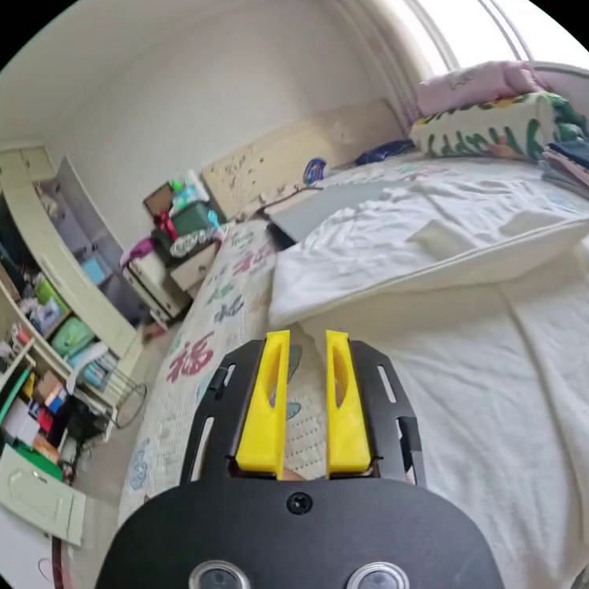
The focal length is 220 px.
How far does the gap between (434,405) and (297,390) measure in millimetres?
165

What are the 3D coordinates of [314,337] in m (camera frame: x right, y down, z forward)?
(0.030, 0.064, 0.328)

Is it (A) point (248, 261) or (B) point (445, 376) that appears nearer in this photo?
(B) point (445, 376)

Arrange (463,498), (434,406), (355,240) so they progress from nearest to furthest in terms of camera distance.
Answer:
(463,498), (434,406), (355,240)

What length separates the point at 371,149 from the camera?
7.684 feet

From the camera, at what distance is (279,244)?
2.632 feet

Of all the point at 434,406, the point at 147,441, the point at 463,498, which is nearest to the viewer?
the point at 463,498

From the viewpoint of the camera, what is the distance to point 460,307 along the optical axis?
8.87 inches

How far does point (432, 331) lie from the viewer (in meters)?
0.223

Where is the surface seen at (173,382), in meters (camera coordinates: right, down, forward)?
(-0.264, 0.179, 0.416)

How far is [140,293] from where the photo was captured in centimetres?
222.6

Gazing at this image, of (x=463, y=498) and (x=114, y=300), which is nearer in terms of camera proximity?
(x=463, y=498)

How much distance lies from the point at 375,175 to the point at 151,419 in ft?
5.278

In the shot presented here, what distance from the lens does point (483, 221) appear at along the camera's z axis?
294mm

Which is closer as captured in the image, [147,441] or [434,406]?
[434,406]

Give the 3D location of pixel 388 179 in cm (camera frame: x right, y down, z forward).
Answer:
(46.1, -59.5, 100.5)

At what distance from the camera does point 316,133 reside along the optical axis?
7.403ft

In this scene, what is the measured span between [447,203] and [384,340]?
0.442 m

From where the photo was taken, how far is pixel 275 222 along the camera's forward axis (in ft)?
4.142

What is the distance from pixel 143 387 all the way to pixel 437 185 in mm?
2466

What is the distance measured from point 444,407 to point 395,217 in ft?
1.538

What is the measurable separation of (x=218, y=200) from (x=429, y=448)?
273.6 centimetres

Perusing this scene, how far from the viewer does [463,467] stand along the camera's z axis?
0.343 ft
